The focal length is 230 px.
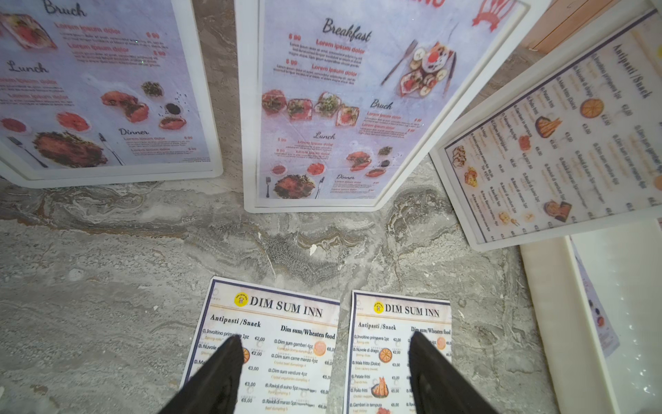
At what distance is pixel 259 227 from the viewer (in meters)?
0.26

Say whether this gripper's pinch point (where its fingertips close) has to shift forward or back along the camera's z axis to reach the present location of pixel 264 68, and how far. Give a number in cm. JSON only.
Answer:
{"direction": "forward", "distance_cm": 3.7}

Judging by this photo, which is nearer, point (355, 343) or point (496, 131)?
point (355, 343)

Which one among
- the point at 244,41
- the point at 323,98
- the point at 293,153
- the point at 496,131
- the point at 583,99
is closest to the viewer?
the point at 244,41

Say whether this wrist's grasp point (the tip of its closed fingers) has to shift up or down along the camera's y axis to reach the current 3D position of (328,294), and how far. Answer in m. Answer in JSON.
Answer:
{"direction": "down", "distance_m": 0.036}

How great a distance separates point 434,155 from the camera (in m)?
0.35

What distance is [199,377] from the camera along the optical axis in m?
0.07

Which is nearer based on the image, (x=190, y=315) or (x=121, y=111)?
(x=121, y=111)

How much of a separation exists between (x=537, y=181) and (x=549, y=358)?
0.779 feet

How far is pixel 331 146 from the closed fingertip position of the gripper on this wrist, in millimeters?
140

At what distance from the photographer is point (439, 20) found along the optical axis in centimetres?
12.6

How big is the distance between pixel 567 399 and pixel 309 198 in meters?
0.41

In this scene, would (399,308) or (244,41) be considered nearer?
(244,41)

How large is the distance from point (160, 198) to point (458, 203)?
37.3 centimetres

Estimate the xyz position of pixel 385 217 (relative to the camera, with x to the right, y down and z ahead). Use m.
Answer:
(0.079, 0.007, 0.304)

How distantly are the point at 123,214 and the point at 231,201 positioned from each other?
97 millimetres

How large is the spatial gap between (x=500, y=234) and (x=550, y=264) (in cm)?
8.4

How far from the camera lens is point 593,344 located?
0.27 meters

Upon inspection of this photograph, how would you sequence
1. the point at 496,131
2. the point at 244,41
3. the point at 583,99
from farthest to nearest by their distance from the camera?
the point at 496,131 → the point at 583,99 → the point at 244,41

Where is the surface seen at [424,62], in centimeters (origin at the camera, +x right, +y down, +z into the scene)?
(6.2, -8.7, 14.4)

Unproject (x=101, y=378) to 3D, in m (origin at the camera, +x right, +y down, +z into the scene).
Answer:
(-0.185, 0.129, 0.191)

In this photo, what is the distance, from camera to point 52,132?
169mm

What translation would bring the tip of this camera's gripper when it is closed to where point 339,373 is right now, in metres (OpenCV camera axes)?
(0.015, 0.109, 0.149)

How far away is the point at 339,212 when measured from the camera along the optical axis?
11.29 inches

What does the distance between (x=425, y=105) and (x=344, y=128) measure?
0.200 feet

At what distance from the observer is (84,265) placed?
0.20m

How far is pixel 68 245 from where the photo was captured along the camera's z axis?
0.20 metres
